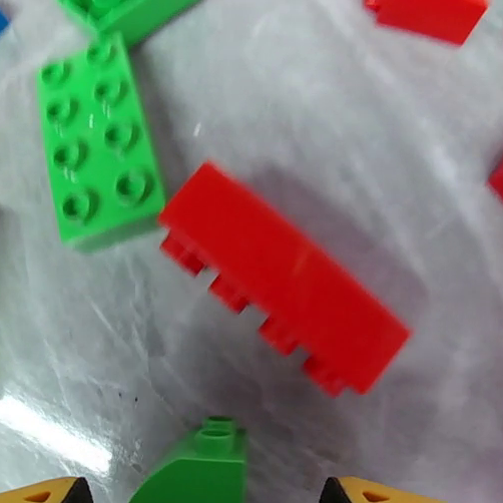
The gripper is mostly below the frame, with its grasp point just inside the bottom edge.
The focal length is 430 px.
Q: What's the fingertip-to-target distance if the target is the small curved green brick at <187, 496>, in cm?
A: 0.5
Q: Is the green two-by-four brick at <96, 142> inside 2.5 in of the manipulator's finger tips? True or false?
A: false
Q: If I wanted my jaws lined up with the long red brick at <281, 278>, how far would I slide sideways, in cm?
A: 1.5 to the right
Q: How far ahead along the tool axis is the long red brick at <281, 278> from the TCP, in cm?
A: 2.6
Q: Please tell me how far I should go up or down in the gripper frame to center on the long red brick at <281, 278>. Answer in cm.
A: 4.4 up
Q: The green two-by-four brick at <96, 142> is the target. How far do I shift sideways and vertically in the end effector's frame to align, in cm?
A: 3.2 to the left and 7.0 up
